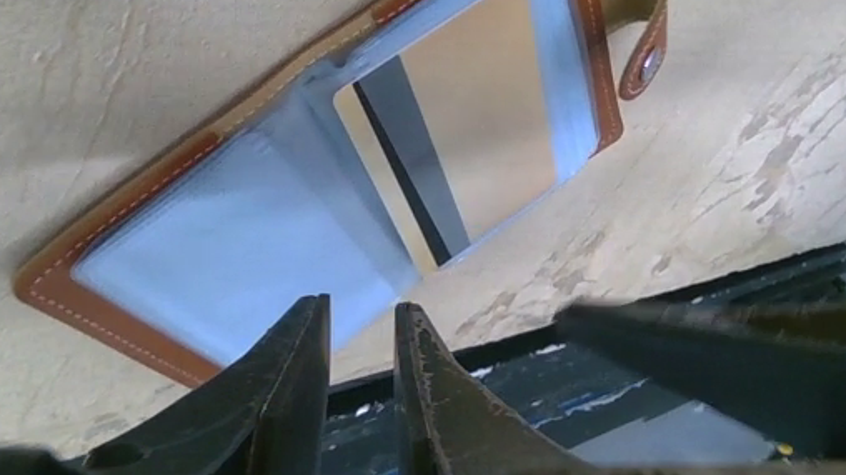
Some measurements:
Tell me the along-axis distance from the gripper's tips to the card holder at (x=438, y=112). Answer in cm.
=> Looks like 5.7 centimeters.
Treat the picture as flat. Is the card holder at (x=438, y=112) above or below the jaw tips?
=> The card holder at (x=438, y=112) appears above the jaw tips in the picture.
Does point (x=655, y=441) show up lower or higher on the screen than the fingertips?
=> In the shot, point (x=655, y=441) appears lower than the fingertips.
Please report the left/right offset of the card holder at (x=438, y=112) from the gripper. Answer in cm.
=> My estimate is 1.8 centimeters right.
